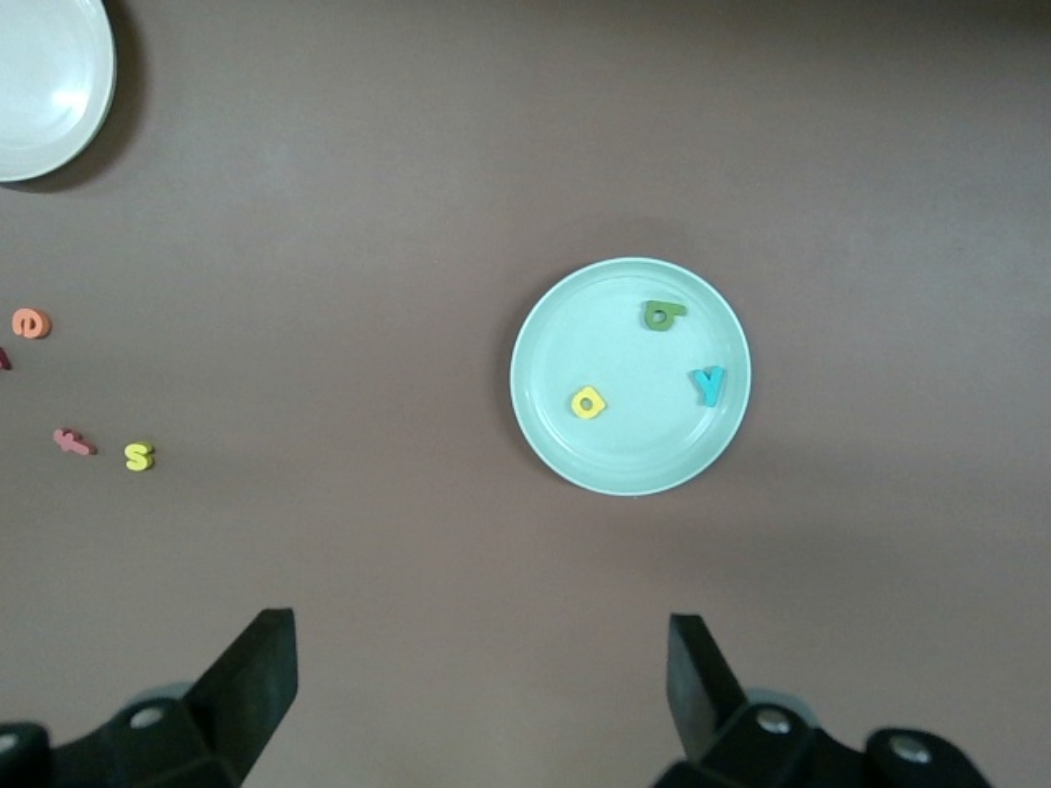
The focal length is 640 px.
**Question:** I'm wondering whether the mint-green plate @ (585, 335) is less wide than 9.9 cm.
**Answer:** nope

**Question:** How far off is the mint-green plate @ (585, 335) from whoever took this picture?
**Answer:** The depth is 54 cm.

